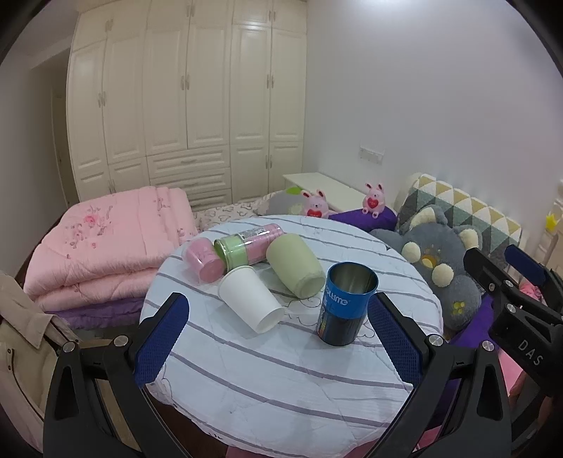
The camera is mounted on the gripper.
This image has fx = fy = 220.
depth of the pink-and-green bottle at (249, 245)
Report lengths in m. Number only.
0.399
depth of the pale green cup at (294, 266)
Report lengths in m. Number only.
0.350
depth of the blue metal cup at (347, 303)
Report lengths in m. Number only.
0.230
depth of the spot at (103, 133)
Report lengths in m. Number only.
1.290
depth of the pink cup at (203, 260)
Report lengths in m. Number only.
0.361
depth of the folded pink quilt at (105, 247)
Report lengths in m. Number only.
0.695
